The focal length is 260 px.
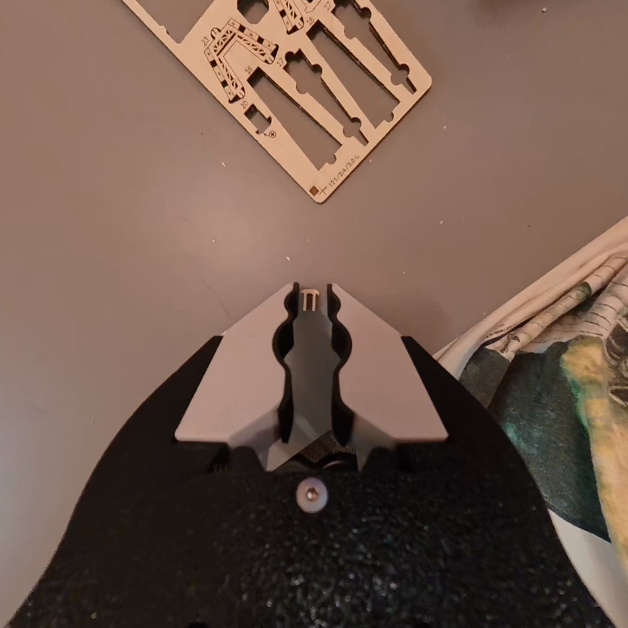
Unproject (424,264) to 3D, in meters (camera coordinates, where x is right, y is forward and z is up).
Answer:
(0.068, 0.162, 0.031)

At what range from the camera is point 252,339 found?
9.5 cm

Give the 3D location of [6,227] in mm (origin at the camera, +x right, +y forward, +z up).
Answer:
(-185, 158, 52)

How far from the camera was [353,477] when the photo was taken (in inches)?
2.07

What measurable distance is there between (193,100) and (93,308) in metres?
0.138

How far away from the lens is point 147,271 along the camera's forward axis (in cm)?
16.2

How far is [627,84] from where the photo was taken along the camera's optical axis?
0.482ft

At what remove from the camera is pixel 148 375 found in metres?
0.172

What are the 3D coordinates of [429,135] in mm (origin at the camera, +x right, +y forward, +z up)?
(66, 151, 102)

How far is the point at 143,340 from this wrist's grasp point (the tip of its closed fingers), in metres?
0.115

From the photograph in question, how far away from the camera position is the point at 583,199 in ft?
0.511

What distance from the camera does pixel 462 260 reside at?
162mm

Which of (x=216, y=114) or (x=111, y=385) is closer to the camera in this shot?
(x=216, y=114)

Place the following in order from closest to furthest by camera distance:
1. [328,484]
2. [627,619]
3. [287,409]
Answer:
[328,484], [287,409], [627,619]

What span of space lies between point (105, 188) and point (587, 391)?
0.305 meters

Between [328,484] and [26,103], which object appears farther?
[26,103]

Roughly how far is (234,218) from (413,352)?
0.420 feet

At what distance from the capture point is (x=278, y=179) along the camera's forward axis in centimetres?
15.5

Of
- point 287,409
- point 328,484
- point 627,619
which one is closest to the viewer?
point 328,484

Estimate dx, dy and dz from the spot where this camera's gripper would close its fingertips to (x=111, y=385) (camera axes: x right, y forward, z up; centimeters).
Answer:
(-13.3, 2.0, -6.1)

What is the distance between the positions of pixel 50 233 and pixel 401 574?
0.227 metres

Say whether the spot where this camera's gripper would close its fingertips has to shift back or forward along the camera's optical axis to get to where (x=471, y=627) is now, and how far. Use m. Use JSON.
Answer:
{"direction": "back", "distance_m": 0.116}

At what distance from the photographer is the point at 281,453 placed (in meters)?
0.180

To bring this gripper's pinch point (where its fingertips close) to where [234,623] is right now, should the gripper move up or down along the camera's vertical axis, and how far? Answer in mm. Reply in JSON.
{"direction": "down", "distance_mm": 58}

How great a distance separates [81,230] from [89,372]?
0.294ft

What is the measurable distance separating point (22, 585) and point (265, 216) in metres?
0.320
